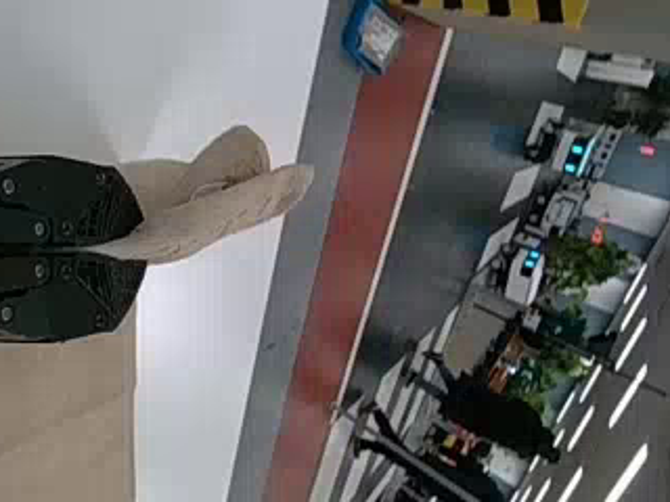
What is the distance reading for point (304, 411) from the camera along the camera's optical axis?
3425 mm

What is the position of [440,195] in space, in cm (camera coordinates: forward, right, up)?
(398.0, 89.6, 47.7)

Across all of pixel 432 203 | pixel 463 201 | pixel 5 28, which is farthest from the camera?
pixel 463 201

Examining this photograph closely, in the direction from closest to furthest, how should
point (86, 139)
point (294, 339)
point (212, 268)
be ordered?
point (86, 139) → point (212, 268) → point (294, 339)

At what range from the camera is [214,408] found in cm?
60.5

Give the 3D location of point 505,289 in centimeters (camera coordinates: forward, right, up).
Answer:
(708.2, 255.8, -58.7)

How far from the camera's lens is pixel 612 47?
2.002m

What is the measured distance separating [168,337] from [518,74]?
481.1 cm

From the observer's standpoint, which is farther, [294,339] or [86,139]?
[294,339]

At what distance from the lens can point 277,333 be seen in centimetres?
259.7

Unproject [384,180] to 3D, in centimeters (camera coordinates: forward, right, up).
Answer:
(295.0, 30.8, 45.1)

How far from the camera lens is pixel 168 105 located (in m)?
0.361

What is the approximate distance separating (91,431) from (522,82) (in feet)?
16.866

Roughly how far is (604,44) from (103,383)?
231.8 centimetres

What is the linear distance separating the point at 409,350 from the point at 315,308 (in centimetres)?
270.7

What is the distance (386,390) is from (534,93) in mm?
3780

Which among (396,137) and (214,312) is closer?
(214,312)

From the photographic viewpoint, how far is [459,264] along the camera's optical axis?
5.619m

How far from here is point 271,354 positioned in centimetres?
264.3

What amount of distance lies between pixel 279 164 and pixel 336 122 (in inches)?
70.66

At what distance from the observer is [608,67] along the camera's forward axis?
24.801 feet

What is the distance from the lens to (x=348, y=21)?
6.239 ft

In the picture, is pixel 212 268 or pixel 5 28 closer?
pixel 5 28
